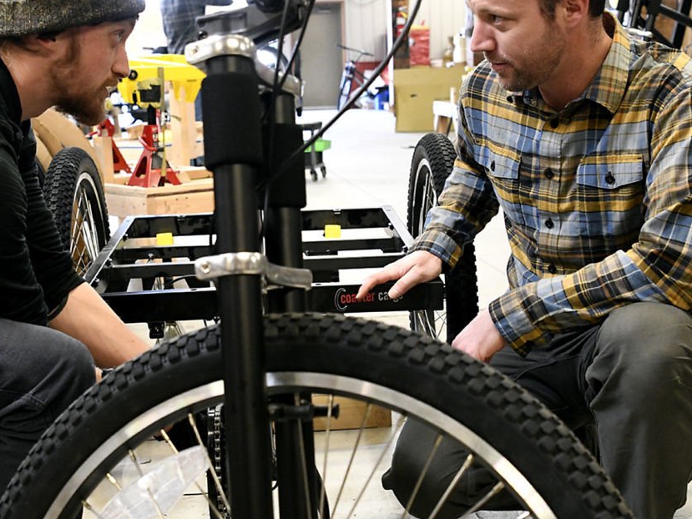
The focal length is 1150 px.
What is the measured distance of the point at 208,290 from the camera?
2.22 metres

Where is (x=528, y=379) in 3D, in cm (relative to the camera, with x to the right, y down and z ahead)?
(29, 19, 183)

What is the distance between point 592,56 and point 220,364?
35.9 inches

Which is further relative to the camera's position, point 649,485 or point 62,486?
point 649,485

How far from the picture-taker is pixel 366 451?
266 centimetres

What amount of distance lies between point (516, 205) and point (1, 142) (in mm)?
804

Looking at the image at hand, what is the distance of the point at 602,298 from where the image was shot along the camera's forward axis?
1669 mm

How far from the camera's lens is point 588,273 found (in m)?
1.67

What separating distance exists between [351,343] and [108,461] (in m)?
0.24

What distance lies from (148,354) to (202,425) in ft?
1.93

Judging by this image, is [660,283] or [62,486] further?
[660,283]

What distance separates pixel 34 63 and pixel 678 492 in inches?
43.1

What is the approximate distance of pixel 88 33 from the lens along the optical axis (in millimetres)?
1622

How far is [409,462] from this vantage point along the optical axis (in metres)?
1.82

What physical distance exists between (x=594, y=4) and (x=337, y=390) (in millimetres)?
887

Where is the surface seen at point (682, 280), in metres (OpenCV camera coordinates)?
(0.47, 0.03, 1.64)

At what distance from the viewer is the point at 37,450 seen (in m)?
1.01

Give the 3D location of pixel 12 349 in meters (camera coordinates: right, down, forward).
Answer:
(-0.47, 0.13, 1.58)

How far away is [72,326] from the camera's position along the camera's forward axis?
5.89ft

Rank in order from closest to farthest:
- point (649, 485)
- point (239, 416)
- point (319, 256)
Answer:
point (239, 416), point (649, 485), point (319, 256)

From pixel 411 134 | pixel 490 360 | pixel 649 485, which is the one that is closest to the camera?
pixel 649 485

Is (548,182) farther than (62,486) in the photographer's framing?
Yes

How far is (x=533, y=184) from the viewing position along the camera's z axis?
1808mm
